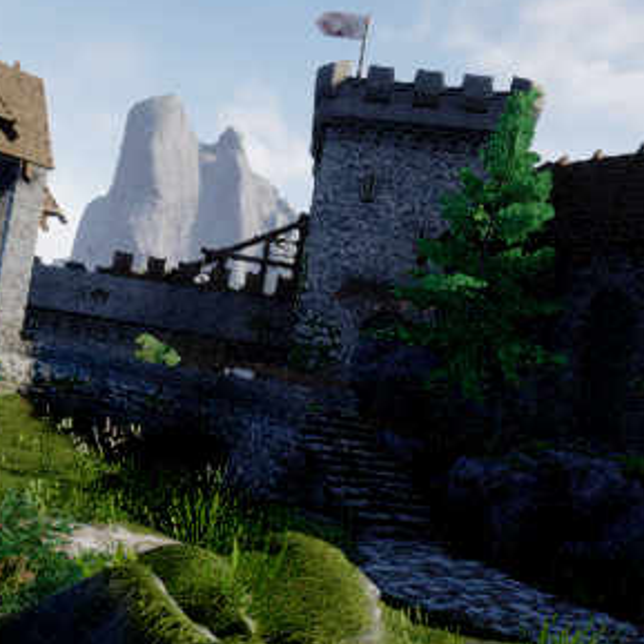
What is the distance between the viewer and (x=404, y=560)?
1220 cm

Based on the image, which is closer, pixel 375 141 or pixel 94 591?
pixel 94 591

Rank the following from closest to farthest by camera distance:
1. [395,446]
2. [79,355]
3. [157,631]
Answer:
[157,631], [395,446], [79,355]

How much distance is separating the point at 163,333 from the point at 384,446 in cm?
2622

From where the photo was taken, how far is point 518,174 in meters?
21.1

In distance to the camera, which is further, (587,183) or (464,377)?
(587,183)

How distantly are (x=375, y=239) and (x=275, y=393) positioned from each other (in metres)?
25.1

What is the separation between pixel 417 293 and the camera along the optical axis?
20.7 meters

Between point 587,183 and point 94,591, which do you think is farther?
point 587,183

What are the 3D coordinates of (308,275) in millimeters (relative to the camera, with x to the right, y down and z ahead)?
(-1016, -2514, 40337)

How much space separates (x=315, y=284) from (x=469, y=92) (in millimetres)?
12700

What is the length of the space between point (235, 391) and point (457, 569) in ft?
24.7

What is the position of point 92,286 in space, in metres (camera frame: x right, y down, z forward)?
(-13.72, -2.12, 40.80)

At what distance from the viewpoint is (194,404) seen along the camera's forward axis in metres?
18.3

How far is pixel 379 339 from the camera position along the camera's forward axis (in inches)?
888

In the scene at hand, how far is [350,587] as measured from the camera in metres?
5.84

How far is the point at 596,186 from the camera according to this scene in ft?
77.0

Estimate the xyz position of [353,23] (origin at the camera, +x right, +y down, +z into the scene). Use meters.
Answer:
(1.36, -16.97, 43.03)

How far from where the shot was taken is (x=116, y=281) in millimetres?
41021

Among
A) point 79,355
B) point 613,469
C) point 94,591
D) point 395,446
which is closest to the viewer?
point 94,591

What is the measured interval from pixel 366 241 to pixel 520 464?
26.5 metres

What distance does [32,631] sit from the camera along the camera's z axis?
121 inches

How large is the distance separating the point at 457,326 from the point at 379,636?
15.6 m
